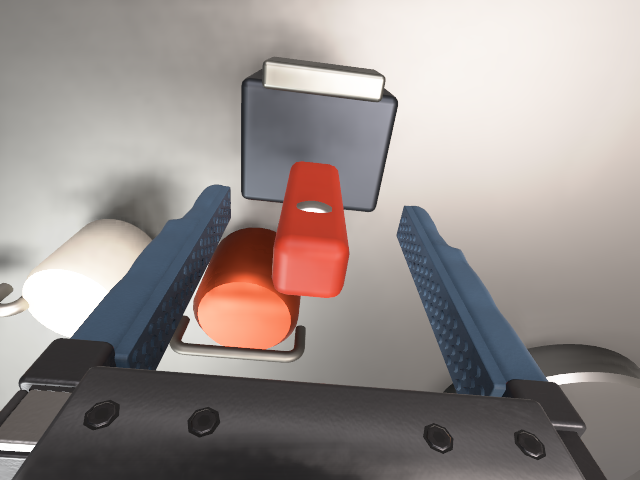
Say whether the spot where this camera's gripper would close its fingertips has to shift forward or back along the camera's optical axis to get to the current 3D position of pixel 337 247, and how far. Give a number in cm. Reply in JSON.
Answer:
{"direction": "back", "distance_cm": 4.4}

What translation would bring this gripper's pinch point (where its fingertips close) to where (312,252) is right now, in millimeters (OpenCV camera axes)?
(-1, 18, -45)

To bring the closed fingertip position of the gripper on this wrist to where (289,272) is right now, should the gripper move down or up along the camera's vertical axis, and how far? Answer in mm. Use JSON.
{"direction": "down", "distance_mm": 25}

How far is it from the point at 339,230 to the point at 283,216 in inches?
0.95

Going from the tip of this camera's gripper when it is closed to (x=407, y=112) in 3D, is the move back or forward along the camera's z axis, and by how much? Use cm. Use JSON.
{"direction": "forward", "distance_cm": 16.2}

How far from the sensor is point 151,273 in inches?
3.88

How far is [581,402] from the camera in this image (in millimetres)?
458

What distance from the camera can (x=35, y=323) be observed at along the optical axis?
1.520 ft

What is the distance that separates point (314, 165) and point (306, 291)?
0.285ft

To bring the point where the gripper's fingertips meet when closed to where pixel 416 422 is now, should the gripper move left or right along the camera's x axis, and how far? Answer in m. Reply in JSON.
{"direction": "right", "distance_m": 0.018}

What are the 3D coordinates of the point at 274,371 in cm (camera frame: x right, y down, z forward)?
(-6.7, 19.2, 51.2)

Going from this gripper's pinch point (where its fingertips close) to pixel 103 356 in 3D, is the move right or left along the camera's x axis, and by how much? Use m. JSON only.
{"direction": "left", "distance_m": 0.042}

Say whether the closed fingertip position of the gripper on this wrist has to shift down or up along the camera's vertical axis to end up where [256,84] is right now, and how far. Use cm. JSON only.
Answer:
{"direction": "up", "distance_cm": 9.1}

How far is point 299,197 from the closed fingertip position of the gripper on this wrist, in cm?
1.7

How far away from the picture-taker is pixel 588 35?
298 millimetres

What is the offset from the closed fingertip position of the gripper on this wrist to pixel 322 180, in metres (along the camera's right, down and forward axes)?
(0.003, -0.016, 0.007)

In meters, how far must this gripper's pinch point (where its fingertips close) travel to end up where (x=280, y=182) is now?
0.110

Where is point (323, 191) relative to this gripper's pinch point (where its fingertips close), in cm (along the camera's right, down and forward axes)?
(0.3, -0.9, -0.6)

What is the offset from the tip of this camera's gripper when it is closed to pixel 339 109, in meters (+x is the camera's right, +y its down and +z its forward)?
(0.015, -0.077, 0.075)

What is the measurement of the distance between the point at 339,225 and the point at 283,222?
0.022 meters
